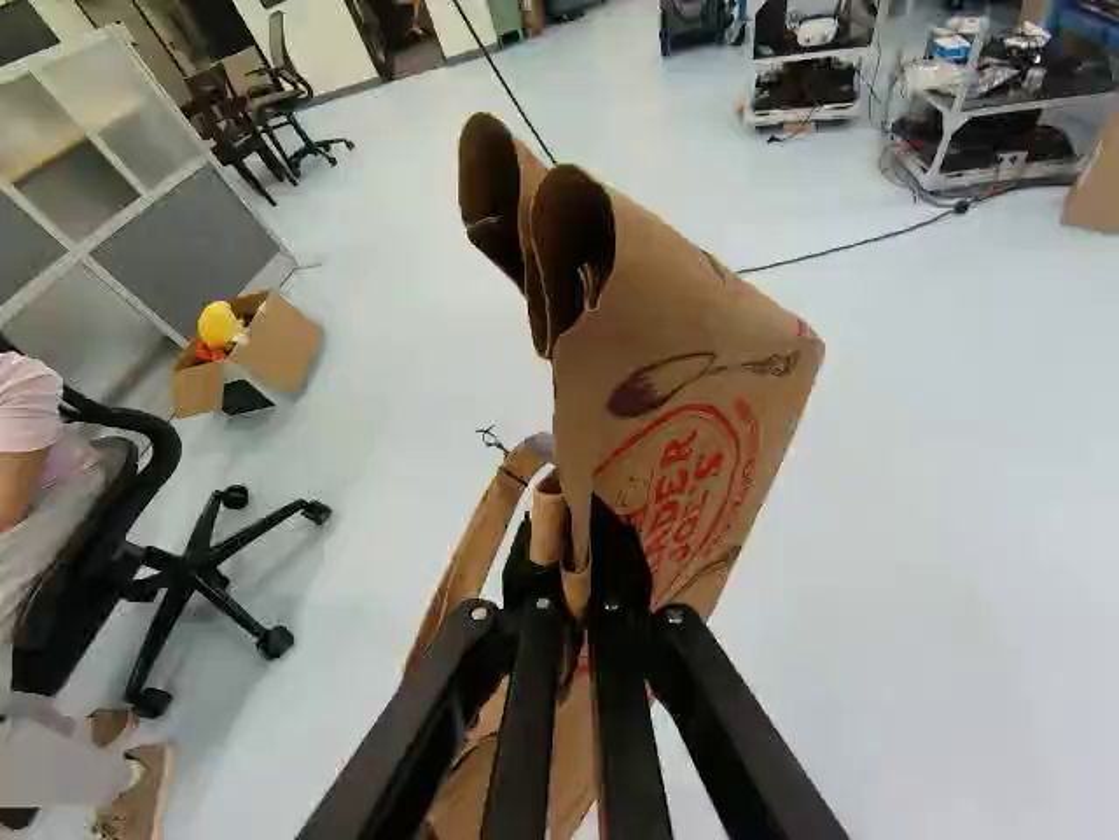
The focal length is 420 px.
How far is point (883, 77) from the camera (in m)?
2.277
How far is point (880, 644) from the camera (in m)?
0.820
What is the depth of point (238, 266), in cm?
225.6
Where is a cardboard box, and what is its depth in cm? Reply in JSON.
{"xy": [277, 354], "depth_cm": 168.0}
